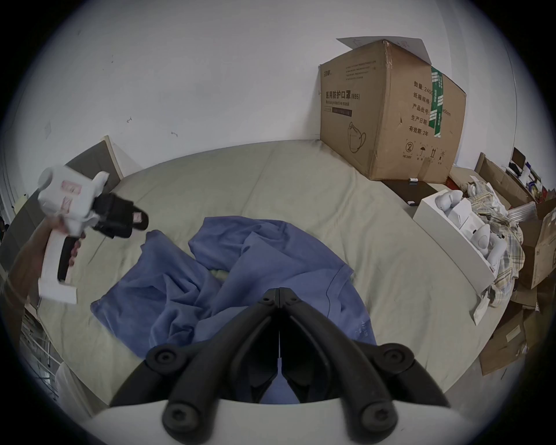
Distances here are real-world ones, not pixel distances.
The Euclidean distance from point (x=404, y=205) to point (x=160, y=296) measures 623 millimeters.
Along the camera's viewing axis, point (x=160, y=296) is 219 millimeters out.
In camera coordinates, point (x=404, y=205) has a depth of 386 millimeters.
The range from the camera to point (x=368, y=323) is 174 millimeters.
Looking through the camera, point (x=336, y=197) is about 420 millimeters away.
The camera is separated from point (x=144, y=154) by 844 millimeters.
Looking through the camera, point (x=144, y=150) is about 825 millimeters away.
